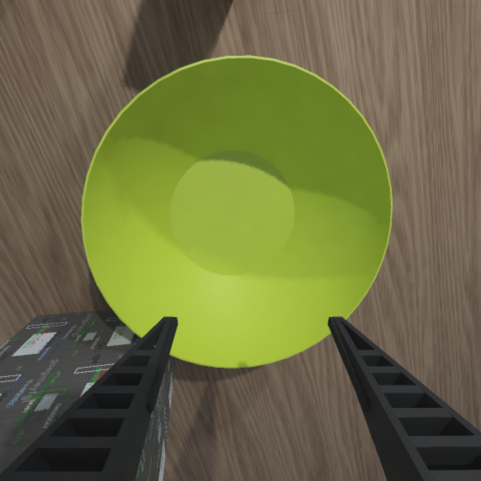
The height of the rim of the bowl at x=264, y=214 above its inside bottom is 0.083 metres.
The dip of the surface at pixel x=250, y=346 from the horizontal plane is 73°.
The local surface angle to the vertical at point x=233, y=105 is 30°.
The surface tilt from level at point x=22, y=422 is 90°.
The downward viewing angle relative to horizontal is 73°.
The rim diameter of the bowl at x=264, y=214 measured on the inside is 0.219 metres.
